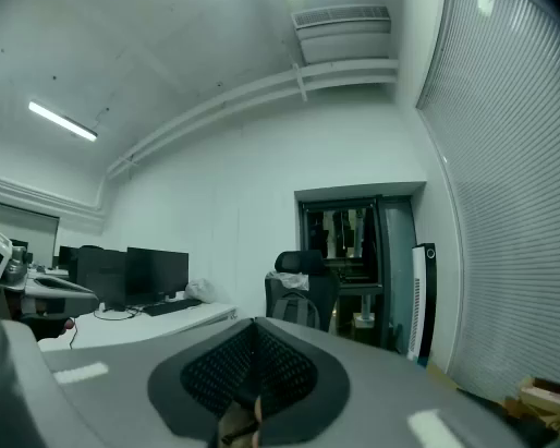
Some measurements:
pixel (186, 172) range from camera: 1.92 meters
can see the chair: Y
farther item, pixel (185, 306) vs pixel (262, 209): pixel (262, 209)
